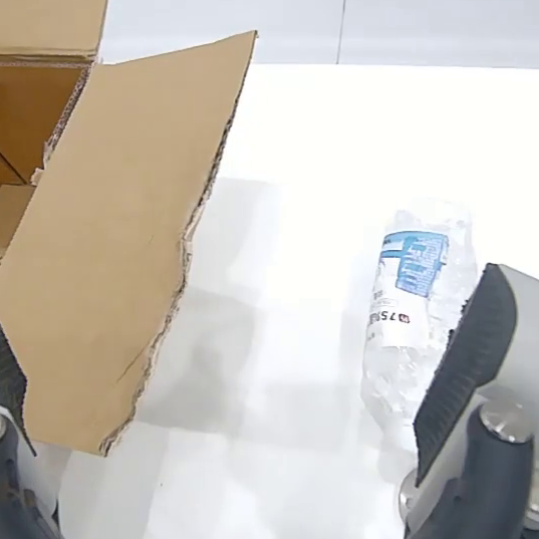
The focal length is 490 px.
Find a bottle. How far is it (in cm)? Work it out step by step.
Location: (425, 277)
Endpoints: (388, 438), (443, 201)
Apparent size = √((443 - 388)² + (438 - 201)²) = 243 px
Real size ≈ 17.7 cm
Distance = focal length · real size / apparent size = 490 · 17.7 / 243 = 35.7 cm
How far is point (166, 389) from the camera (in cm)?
38.0
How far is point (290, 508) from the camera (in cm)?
33.3
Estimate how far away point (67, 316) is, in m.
0.23
